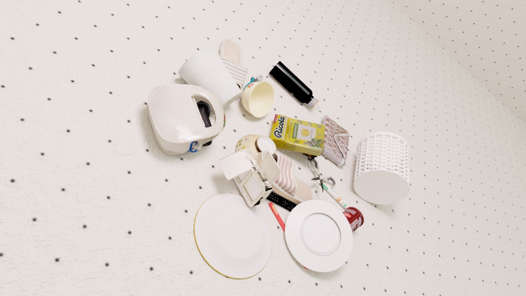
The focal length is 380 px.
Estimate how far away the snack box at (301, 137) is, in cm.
124.3
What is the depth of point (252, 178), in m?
0.94
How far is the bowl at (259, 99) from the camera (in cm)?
123.8
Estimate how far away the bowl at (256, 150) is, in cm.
114.6
